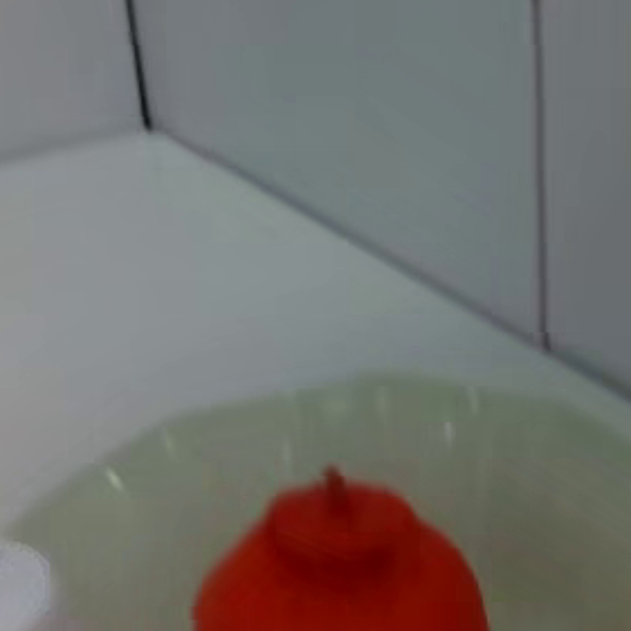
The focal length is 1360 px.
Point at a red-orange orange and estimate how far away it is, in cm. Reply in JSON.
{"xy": [342, 605], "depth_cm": 37.8}
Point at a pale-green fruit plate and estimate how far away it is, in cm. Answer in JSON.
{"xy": [555, 501], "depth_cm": 44.9}
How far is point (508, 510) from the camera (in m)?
0.46
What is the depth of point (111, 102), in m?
0.88
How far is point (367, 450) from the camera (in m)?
0.47
